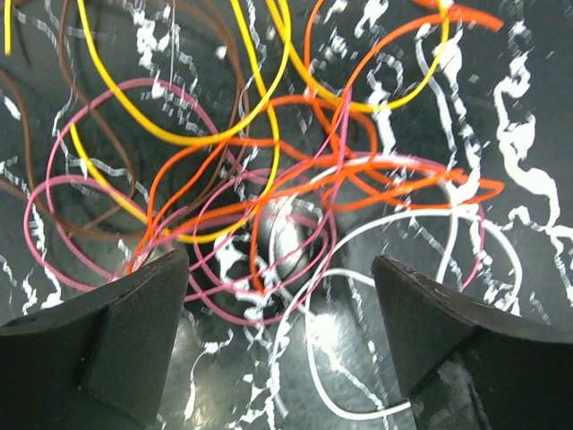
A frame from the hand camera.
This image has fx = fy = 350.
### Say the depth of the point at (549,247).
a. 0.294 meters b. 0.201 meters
b

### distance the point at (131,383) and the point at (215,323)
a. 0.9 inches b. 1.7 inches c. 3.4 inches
c

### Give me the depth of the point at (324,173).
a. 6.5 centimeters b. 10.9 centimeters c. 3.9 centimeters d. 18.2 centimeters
d

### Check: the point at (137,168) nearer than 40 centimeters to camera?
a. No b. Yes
b

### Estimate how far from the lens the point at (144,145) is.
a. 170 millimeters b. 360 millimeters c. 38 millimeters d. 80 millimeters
a

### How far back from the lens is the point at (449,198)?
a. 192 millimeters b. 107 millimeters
a

